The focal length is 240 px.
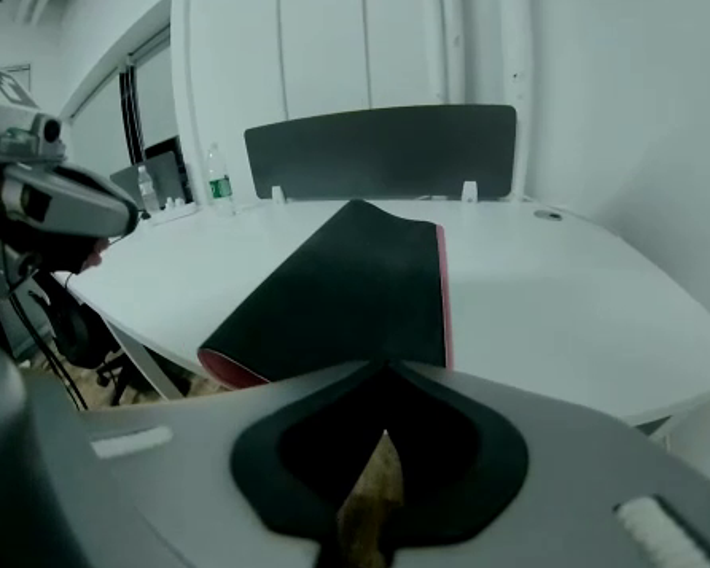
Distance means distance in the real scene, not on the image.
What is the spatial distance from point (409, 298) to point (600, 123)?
0.741 meters

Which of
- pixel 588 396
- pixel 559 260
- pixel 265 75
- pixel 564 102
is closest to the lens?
pixel 588 396

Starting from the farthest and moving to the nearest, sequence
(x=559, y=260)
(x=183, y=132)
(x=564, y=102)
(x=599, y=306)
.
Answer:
(x=183, y=132)
(x=564, y=102)
(x=559, y=260)
(x=599, y=306)

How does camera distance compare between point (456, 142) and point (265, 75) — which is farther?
point (265, 75)

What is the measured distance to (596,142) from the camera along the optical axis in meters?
0.389

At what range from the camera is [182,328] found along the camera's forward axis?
0.937 ft

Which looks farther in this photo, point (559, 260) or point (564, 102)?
point (564, 102)

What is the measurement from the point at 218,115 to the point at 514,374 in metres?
1.159

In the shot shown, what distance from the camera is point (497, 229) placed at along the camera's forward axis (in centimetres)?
40.8

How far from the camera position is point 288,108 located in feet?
2.265

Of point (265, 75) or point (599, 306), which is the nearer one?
point (599, 306)

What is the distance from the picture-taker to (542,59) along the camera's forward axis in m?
0.346

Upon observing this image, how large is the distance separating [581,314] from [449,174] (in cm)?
47.8

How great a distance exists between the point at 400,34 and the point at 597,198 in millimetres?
735

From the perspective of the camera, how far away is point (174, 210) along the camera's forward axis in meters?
0.814

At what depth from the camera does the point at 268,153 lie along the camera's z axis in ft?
2.223

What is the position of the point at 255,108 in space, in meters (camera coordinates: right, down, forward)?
(-0.382, -0.612, 0.714)

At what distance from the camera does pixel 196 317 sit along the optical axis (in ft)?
0.997

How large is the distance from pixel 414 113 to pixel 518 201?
1.219 ft

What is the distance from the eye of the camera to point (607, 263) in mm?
259

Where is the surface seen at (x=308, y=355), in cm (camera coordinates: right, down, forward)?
(-3.9, 5.9, 19.8)

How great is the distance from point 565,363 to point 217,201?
2.800ft

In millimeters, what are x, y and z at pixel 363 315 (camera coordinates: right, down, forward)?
(8, 32, 244)
